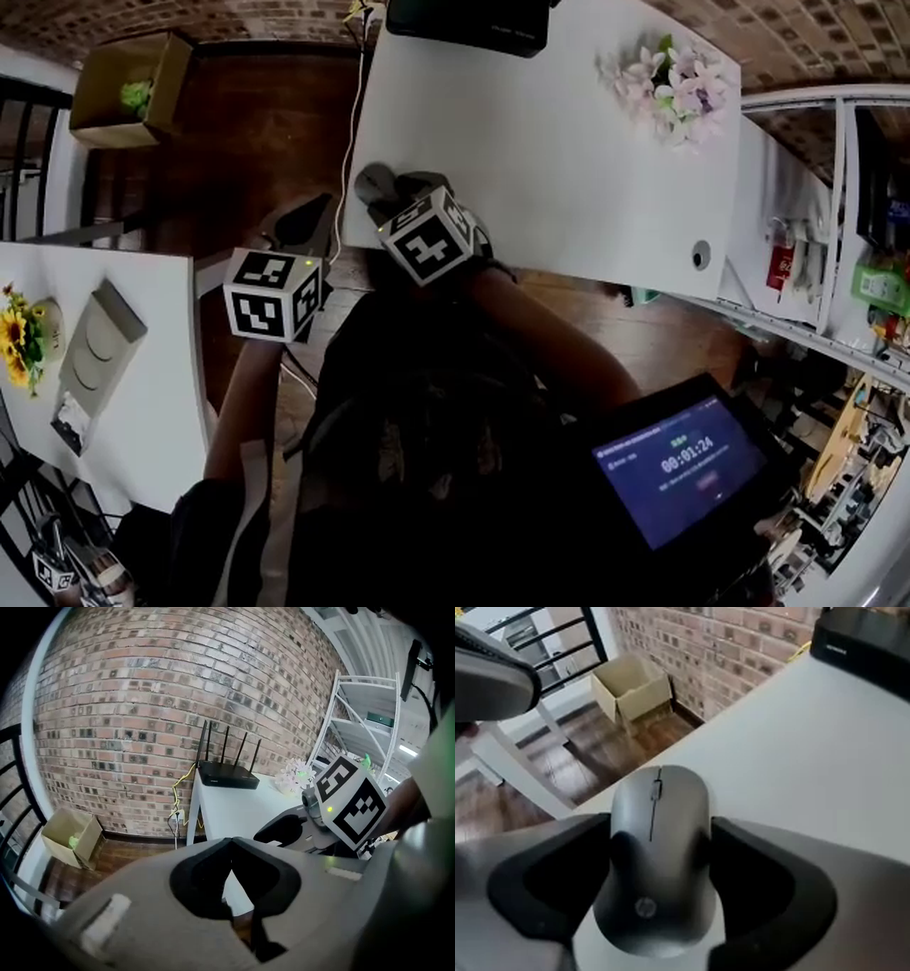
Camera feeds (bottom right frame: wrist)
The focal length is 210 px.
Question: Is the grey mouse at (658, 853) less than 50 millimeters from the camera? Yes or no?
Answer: No.

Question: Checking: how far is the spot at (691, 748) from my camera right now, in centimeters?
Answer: 16.9 centimeters.

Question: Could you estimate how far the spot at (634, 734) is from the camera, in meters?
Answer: 1.179 meters.

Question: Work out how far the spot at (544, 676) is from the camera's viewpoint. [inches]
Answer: 45.8 inches.

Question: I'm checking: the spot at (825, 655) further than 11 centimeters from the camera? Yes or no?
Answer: Yes.

